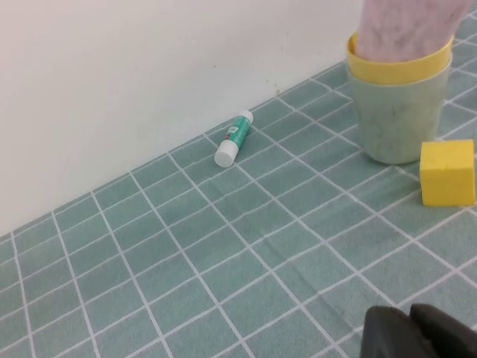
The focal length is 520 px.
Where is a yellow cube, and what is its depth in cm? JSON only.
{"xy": [447, 169], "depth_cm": 37.8}
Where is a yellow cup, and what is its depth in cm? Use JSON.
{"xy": [413, 70], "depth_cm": 38.7}
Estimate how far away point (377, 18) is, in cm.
37.5
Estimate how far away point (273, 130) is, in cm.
57.4
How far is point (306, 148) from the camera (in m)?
0.524
